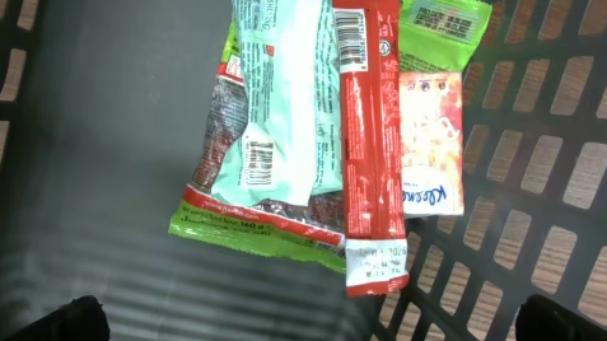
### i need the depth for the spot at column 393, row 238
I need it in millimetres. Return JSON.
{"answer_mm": 200}

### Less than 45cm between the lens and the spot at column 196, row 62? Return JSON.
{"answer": true}

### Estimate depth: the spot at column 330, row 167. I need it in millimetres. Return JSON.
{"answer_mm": 202}

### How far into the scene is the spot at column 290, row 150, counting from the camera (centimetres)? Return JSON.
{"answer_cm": 19.6}

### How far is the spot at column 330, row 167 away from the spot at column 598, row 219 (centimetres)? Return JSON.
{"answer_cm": 11.1}

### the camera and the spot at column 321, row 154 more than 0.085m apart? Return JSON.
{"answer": true}

